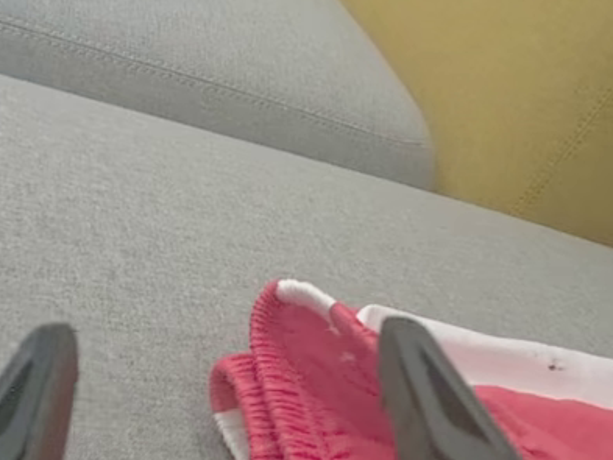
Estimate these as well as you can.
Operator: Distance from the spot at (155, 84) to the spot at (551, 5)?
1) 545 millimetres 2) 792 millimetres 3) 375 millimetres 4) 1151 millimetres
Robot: 3) 375 millimetres
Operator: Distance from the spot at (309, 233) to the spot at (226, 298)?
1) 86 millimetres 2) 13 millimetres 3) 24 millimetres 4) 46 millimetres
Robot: 1) 86 millimetres
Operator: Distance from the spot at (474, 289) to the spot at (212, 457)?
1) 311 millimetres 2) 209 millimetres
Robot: 2) 209 millimetres
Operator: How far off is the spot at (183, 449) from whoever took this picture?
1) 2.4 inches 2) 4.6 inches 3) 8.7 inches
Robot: 3) 8.7 inches
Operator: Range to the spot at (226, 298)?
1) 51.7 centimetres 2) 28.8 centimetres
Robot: 2) 28.8 centimetres
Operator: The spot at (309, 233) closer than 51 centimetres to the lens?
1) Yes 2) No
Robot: 1) Yes
